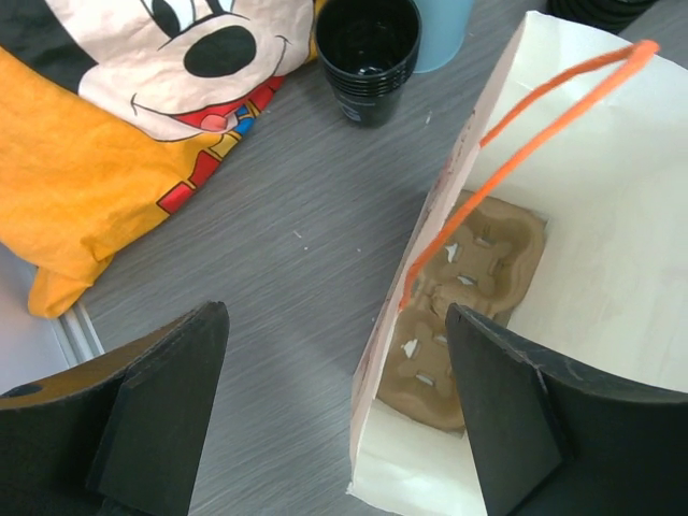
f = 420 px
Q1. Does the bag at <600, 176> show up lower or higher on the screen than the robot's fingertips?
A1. higher

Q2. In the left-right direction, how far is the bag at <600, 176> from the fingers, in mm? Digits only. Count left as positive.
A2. -167

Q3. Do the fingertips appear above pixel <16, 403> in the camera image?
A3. yes

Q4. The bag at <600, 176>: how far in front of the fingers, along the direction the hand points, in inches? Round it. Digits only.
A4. 5

